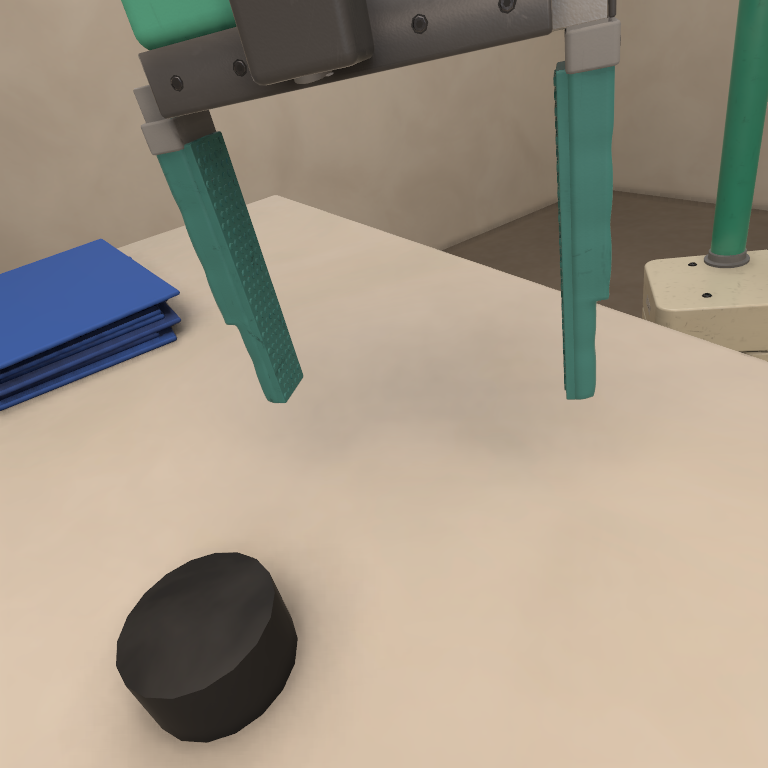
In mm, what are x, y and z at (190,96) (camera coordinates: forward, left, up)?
(182, 64, 95)

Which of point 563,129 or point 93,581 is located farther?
point 93,581

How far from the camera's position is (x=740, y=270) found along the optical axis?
1070 millimetres

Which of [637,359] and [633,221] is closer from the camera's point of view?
[637,359]

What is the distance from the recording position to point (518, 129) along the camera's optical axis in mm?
2639

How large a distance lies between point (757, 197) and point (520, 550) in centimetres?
269.0

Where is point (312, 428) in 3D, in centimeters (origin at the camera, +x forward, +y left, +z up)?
(34.4, 4.5, -2.8)

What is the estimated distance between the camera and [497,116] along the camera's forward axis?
2555 mm

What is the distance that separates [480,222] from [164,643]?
108.52 inches

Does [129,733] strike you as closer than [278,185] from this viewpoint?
Yes

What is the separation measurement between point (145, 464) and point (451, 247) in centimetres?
250.2

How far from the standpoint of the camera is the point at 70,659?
23.7cm

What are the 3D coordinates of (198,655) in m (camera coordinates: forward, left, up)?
(0.188, 0.063, -0.093)

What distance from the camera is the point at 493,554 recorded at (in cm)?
23.7

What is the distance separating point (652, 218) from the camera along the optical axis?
8.114ft

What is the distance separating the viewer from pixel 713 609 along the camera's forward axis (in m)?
0.198

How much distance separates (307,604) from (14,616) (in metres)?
0.149

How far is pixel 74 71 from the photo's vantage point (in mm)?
1741

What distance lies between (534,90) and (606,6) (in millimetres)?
2841

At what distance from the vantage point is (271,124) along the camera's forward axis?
208.7 centimetres

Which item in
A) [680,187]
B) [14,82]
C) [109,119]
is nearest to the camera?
[14,82]

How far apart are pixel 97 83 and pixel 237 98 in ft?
6.658

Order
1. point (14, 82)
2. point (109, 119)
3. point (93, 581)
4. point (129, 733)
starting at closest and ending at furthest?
point (129, 733) → point (93, 581) → point (14, 82) → point (109, 119)
